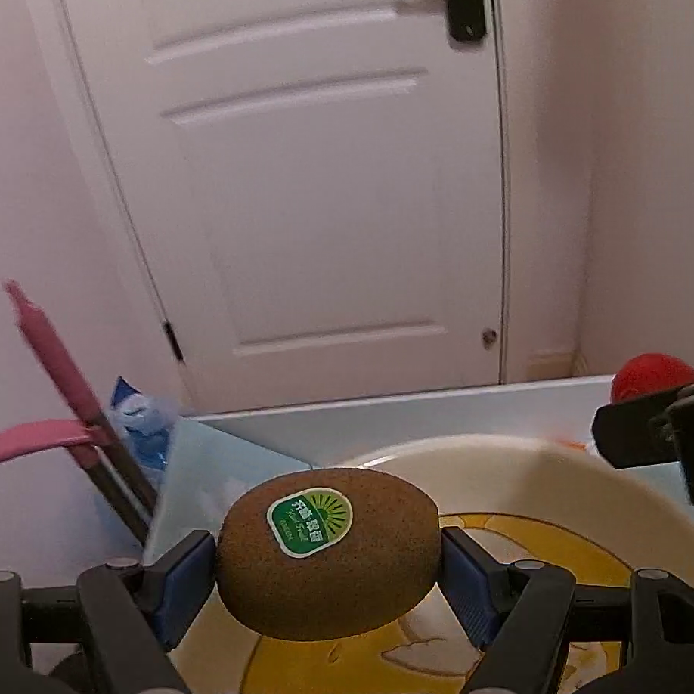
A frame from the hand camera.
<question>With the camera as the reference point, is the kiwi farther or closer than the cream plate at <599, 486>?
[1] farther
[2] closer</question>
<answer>2</answer>
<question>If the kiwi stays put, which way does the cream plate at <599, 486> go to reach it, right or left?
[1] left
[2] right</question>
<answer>1</answer>
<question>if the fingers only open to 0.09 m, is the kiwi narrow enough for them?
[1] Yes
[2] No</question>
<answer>1</answer>
